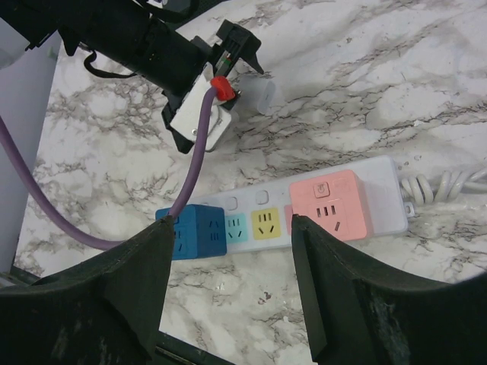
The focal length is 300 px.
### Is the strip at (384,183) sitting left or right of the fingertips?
right

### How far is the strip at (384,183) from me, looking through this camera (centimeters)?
29.3cm

